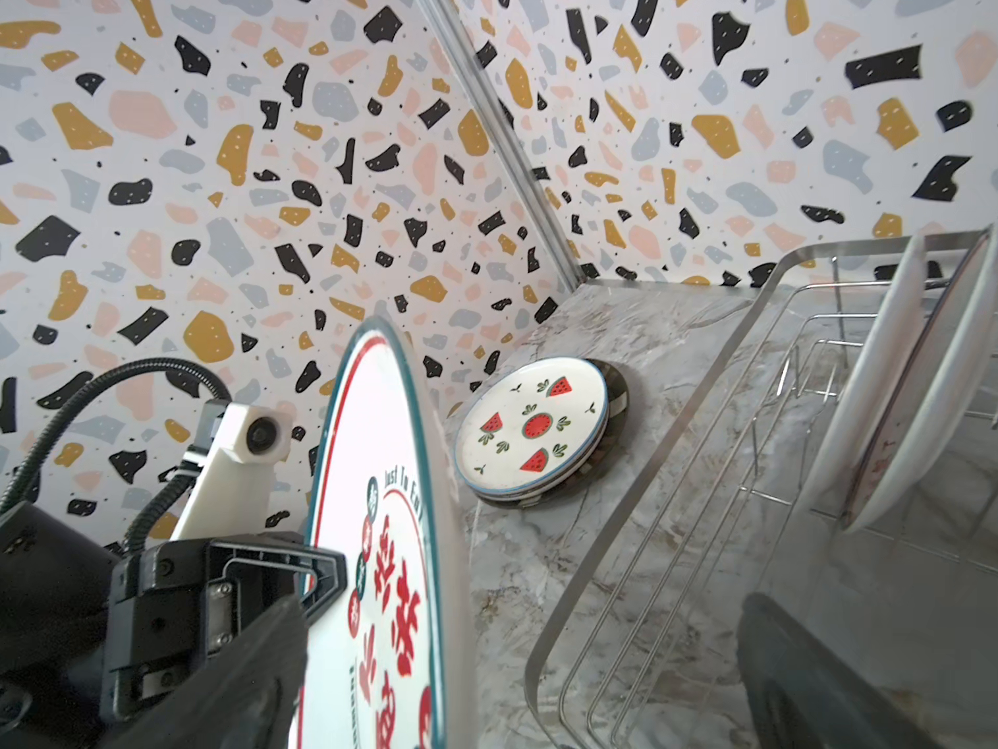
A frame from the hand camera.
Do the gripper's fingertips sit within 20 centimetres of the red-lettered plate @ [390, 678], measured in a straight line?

yes

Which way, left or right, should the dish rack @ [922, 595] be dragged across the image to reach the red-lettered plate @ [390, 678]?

left

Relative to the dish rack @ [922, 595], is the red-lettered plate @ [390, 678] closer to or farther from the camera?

closer

